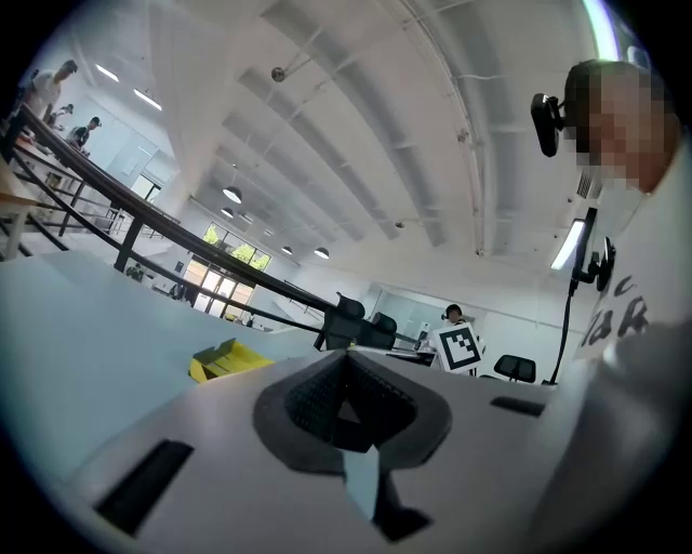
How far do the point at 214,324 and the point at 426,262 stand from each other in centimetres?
458.3

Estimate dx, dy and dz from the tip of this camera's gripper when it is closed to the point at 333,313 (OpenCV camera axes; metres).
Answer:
(-0.097, 0.220, 1.003)

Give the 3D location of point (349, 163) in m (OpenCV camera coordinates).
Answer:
(0.074, -2.349, 3.093)

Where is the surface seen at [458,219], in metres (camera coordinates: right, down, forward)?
(2.397, -1.170, 2.977)

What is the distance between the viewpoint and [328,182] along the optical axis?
3.77 metres

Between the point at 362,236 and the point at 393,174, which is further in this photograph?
the point at 362,236

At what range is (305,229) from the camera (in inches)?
236.00

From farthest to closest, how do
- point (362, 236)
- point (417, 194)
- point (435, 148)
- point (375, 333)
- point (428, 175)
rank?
point (362, 236)
point (417, 194)
point (428, 175)
point (435, 148)
point (375, 333)

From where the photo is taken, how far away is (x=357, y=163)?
3.02 metres

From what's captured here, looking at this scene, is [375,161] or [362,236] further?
[362,236]

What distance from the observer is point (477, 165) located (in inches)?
60.61

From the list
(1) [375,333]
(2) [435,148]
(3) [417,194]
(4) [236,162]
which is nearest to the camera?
(1) [375,333]

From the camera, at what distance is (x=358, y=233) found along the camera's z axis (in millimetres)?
5492

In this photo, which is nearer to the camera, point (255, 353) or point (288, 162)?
point (255, 353)

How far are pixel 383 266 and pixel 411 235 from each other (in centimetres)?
126.6

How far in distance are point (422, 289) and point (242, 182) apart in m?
6.20

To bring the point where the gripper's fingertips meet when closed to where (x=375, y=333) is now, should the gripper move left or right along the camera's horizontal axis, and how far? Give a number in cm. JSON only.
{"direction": "right", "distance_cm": 27.8}

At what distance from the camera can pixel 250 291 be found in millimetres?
6672

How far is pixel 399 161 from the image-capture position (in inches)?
94.88

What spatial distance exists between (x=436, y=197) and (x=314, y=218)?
3.78 meters

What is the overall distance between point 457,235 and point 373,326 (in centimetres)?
340.8

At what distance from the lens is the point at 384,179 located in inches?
121.16

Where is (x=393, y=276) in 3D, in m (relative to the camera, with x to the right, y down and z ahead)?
(1.362, 0.071, 4.646)

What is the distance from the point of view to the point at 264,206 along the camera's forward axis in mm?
5208

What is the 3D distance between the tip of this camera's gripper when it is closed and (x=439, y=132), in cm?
292.1

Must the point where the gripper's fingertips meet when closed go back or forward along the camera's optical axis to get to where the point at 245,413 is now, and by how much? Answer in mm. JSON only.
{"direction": "back", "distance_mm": 63}

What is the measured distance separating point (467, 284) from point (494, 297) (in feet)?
2.23
